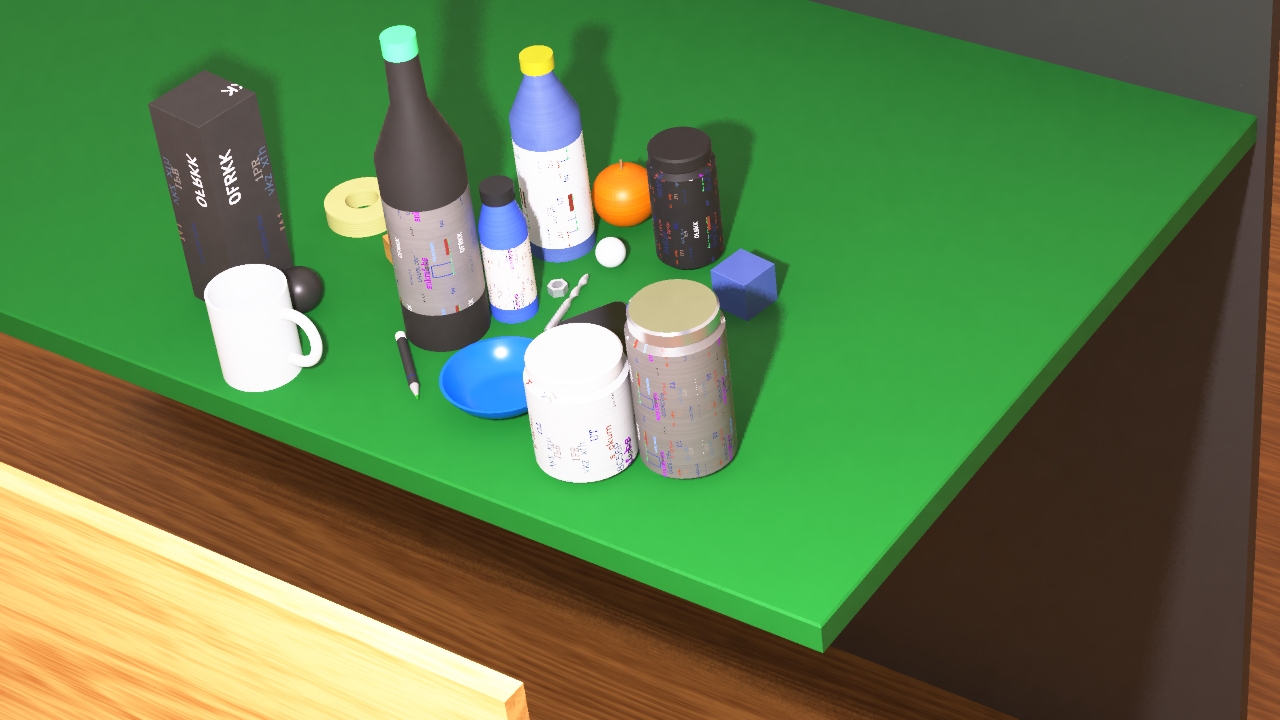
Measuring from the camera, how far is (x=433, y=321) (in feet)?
8.043

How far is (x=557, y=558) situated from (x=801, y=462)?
53.71 inches

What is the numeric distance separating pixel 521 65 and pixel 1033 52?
567 millimetres

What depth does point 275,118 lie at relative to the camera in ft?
9.190

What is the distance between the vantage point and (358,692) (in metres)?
1.863

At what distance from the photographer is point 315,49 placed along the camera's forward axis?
9.509ft

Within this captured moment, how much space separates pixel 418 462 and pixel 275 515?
1444 mm

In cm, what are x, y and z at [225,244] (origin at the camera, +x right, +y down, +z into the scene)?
(-36.5, -10.2, 248.2)

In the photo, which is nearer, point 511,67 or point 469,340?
point 469,340

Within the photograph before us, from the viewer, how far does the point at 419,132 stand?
2349mm

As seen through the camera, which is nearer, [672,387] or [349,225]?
[672,387]

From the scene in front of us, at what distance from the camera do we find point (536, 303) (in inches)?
98.41

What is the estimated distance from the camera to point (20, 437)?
3950 millimetres

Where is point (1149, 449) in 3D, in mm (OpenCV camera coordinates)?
(535, 94, 2961)

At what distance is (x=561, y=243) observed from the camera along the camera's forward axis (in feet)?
8.359

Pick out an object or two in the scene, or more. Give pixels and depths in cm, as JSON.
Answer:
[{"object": "pen", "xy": [407, 363], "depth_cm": 244.8}, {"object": "box", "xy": [219, 178], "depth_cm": 244.7}]

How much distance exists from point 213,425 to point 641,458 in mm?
1715

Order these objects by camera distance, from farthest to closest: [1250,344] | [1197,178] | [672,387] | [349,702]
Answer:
1. [1250,344]
2. [1197,178]
3. [672,387]
4. [349,702]
